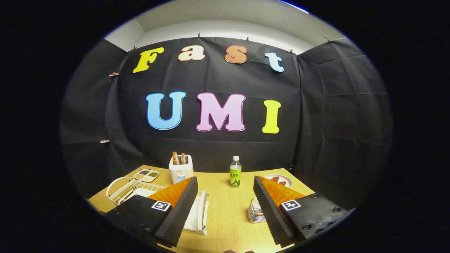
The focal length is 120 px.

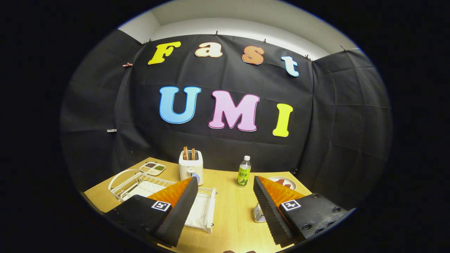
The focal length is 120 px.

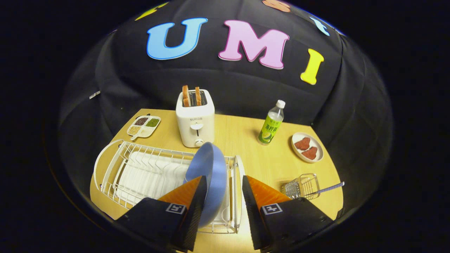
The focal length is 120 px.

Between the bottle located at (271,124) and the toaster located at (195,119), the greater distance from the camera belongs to the bottle.
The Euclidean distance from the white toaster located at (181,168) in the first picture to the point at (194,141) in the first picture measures 12.0 inches.
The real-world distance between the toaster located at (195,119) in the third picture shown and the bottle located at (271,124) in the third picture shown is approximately 10.0 inches.
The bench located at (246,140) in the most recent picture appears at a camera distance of 18.7 inches.
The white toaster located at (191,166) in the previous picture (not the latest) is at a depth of 19.1 inches.
